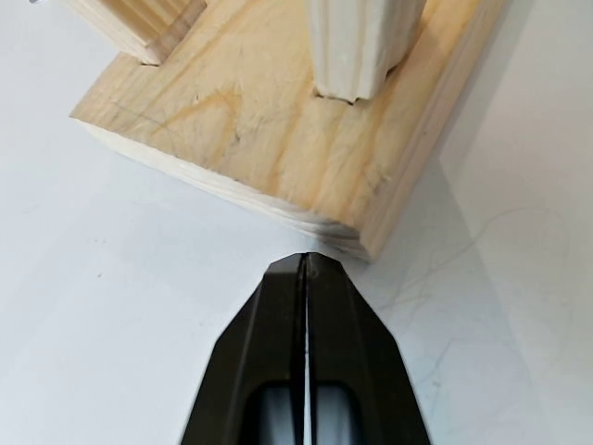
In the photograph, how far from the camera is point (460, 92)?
0.108 meters

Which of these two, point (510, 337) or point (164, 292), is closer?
point (510, 337)

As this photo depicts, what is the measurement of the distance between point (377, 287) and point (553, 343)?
50 mm

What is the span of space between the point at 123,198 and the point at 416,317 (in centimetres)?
13.4

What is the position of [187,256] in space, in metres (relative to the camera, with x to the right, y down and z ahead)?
(-0.046, 0.005, 0.113)

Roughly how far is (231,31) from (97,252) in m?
0.110

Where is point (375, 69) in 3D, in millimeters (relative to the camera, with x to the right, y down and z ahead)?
(19, -44, 72)

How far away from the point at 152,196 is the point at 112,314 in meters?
0.052

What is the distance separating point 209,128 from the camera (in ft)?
0.328

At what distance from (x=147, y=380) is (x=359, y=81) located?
119mm

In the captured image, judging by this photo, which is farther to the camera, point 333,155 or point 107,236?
point 107,236

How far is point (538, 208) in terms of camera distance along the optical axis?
91 mm

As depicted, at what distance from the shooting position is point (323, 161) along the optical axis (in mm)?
82

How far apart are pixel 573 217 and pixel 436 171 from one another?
43 millimetres

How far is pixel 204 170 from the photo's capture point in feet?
0.320

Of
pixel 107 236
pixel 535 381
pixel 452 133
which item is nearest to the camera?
pixel 535 381

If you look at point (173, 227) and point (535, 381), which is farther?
point (173, 227)

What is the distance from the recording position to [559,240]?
0.285 ft

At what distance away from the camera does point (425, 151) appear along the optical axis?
0.098 meters

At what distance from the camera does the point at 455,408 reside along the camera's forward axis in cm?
8.0

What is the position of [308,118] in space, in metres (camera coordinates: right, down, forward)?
(0.002, -0.039, 0.088)

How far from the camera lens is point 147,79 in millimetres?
119

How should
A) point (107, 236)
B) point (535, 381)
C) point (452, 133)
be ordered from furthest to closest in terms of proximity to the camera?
point (107, 236) → point (452, 133) → point (535, 381)
